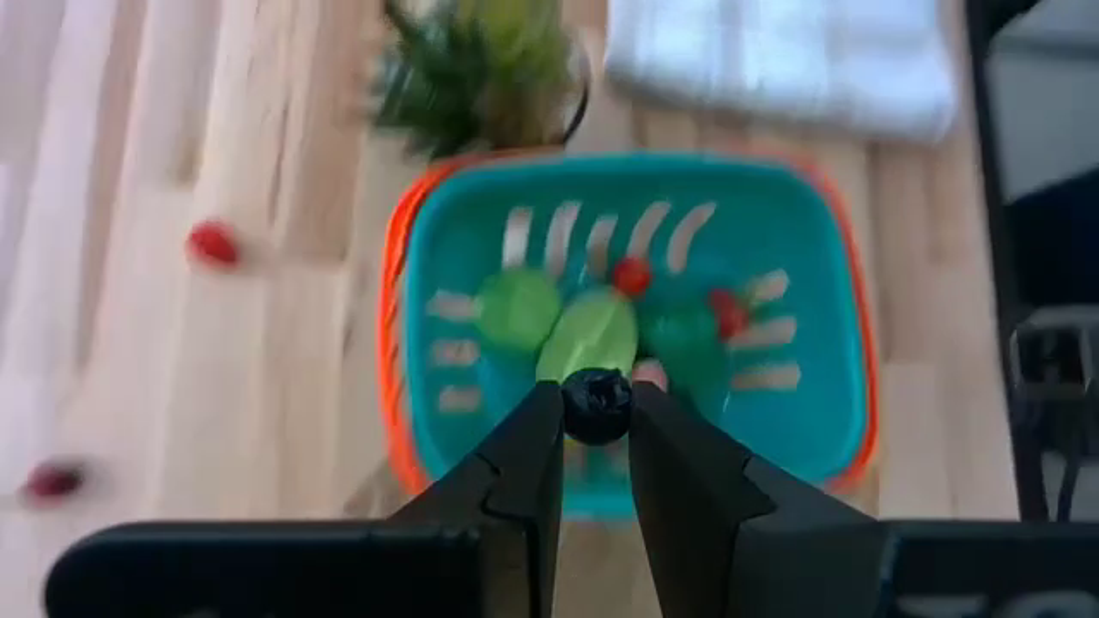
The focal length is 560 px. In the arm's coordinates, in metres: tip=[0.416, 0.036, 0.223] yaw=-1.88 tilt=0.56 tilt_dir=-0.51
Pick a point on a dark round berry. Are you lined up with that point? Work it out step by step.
Dark round berry: at (596, 392)
Going straight down, the gripper lands at: (604, 410)
Gap right in the picture: about -0.003 m
Gap up in the picture: about 0.003 m
Picture right, in the arm's axes = (cos(yaw), sin(yaw)) = (cos(-1.88), sin(-1.88)) = (-0.304, -0.953)
Picture up, in the arm's axes = (-sin(yaw), cos(yaw)) = (0.953, -0.304)
Move = gap right * picture right + gap up * picture up = -0.003 * (-0.304, -0.953) + 0.003 * (0.953, -0.304) = (0.004, 0.002) m
New position = tip + move = (0.416, 0.036) + (0.004, 0.002) = (0.420, 0.038) m
Distance to move = sqrt(0.004^2 + 0.002^2) = 0.004 m
Lined up (within 0.02 m)? 0.004 < 0.02, so yes
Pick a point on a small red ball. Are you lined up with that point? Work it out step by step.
Small red ball: at (730, 311)
Going straight down, the gripper lands at: (604, 410)
Gap right in the picture: about 0.119 m
Gap up in the picture: about 0.063 m
Picture right, in the arm's axes = (cos(yaw), sin(yaw)) = (cos(-1.88), sin(-1.88)) = (-0.304, -0.953)
Picture up, in the arm's axes = (-sin(yaw), cos(yaw)) = (0.953, -0.304)
Move = gap right * picture right + gap up * picture up = 0.119 * (-0.304, -0.953) + 0.063 * (0.953, -0.304) = (0.024, -0.133) m
New position = tip + move = (0.416, 0.036) + (0.024, -0.133) = (0.440, -0.097) m
Distance to move = sqrt(0.024^2 + (-0.133)^2) = 0.135 m
Lined up (within 0.02 m)? 0.135 >= 0.02, so no
